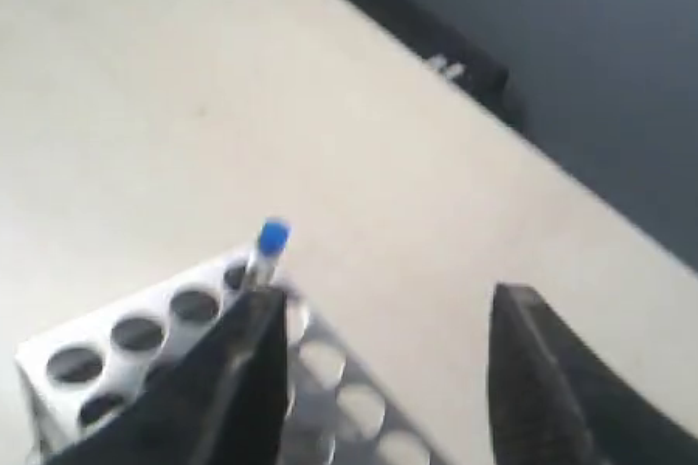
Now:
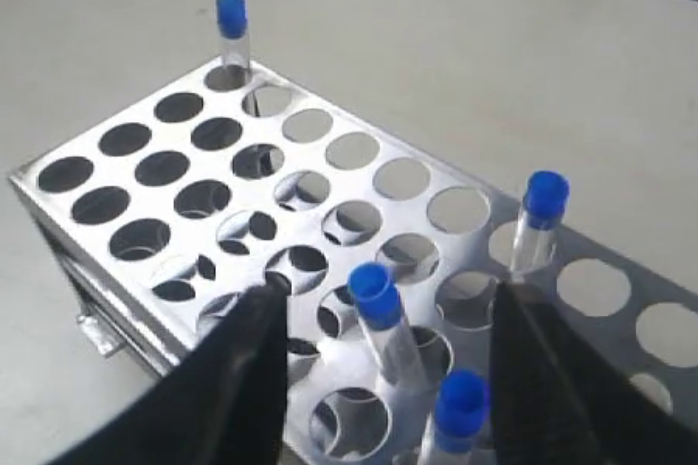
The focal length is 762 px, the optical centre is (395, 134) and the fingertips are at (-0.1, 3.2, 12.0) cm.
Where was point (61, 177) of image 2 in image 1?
[70, 369]
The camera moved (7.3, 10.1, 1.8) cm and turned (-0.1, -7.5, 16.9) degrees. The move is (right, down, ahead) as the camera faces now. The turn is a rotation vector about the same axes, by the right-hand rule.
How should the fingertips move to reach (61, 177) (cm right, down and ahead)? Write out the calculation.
In image 1: (70, 369)
Lens distortion: small
With the camera's turn undone = (70, 369) rotated by (0.1, 7.5, -16.9) degrees = (258, 425)
Parallax in y = 425 - 177 = 248 px
Pixels from centre = 425 - 134 = 291 px
Depth = (focal length × move down - pixels from centre × move ahead) / parallax = (762 × 10.1 - 291 × 1.8) / 248 = (7696.2 - 523.8) / 248 = 7172.4 / 248 = 28.9 cm
Right of the camera = (x - centre x) × depth / focal length = (61 - 395) × 28.9 / 762 = -12.7 cm
Down from the camera = (y - centre y) × depth / focal length = (177 - 134) × 28.9 / 762 = 1.6 cm
Offset = (right, down, depth) - fingertips = (-12.7, 1.6, 28.9) - (-0.1, 3.2, 12.0) = (-12.6, -1.6, 16.9) cm
Between the fingers? no
